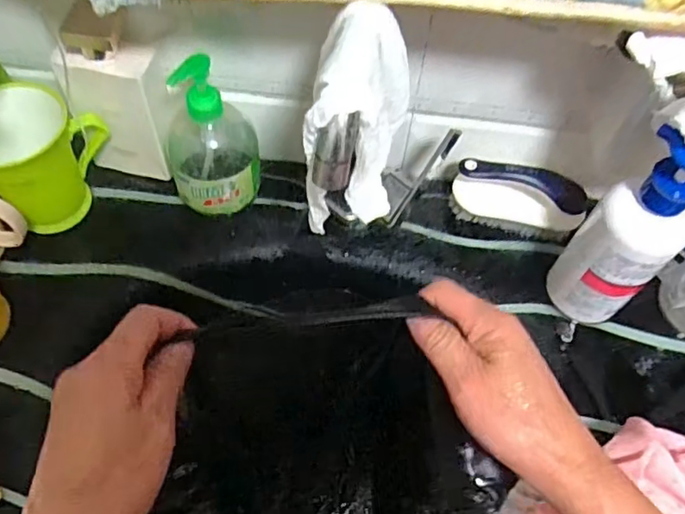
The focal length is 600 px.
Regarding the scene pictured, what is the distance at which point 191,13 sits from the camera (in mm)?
520

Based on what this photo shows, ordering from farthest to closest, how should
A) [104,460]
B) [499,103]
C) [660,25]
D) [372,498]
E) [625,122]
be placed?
[499,103] > [372,498] > [625,122] > [660,25] > [104,460]

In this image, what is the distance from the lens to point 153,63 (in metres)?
0.534

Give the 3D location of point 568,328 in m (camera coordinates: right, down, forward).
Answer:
(0.218, 0.068, 0.575)

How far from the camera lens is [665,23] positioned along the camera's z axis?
1.213ft

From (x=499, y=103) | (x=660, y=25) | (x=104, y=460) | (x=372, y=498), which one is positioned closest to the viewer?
(x=104, y=460)

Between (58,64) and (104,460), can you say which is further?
(58,64)

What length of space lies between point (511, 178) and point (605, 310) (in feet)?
0.493

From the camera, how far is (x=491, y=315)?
0.347 meters

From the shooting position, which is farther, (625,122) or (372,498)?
(372,498)

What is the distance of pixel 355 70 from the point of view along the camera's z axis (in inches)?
14.39

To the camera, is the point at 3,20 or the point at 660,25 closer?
the point at 660,25

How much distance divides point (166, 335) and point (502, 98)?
15.03 inches

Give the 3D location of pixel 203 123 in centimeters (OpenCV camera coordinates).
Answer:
(-12.5, -11.9, 53.5)

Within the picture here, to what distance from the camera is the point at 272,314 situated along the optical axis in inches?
22.76

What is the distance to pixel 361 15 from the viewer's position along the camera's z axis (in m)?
0.373

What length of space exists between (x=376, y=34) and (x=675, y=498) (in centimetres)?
38.4

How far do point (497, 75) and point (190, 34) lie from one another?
0.908ft

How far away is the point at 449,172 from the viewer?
615 mm

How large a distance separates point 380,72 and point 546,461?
0.252 metres

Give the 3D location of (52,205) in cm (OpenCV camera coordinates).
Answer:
(-27.8, -4.9, 57.2)

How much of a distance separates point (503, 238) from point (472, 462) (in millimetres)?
297

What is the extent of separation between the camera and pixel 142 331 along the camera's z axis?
325mm
